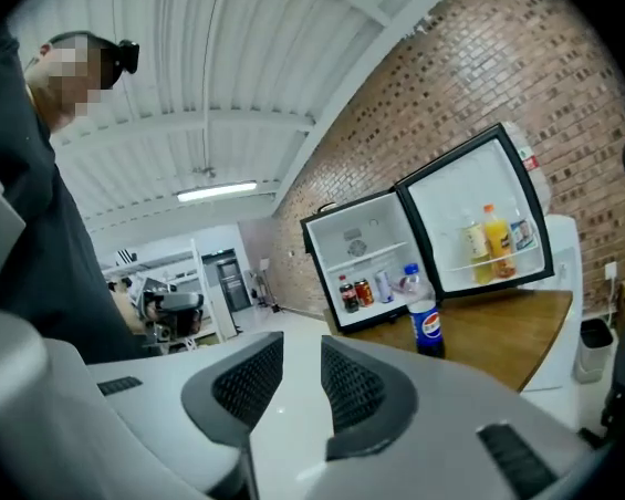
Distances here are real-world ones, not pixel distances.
Please estimate how far pixel 350,107 lies from pixel 242,101. Tell me briefly.
=> roughly 1.16 meters
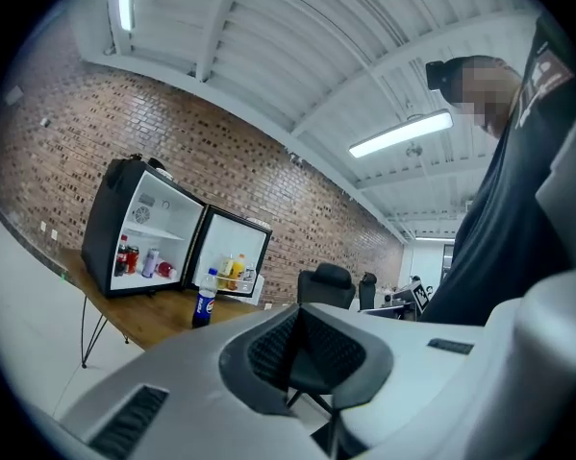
Please estimate how far pixel 351,199 lies from pixel 311,157. Tell me briefly.
=> roughly 1.15 meters
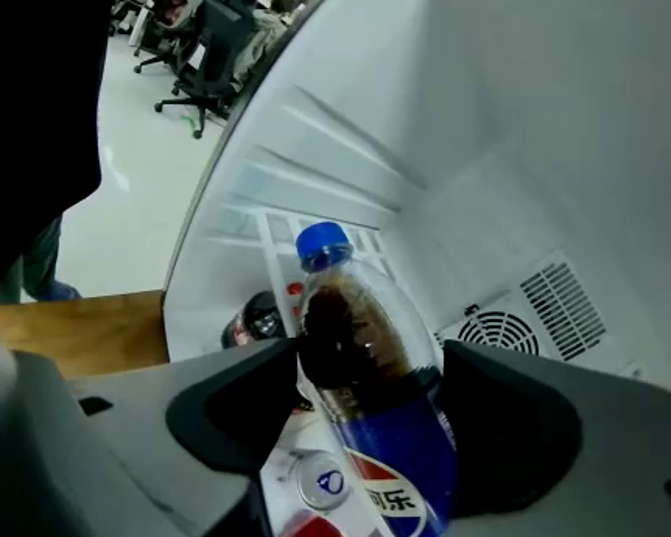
Please estimate how far pixel 207,128 lies from pixel 251,162. Tell me briefly.
=> roughly 2.08 meters
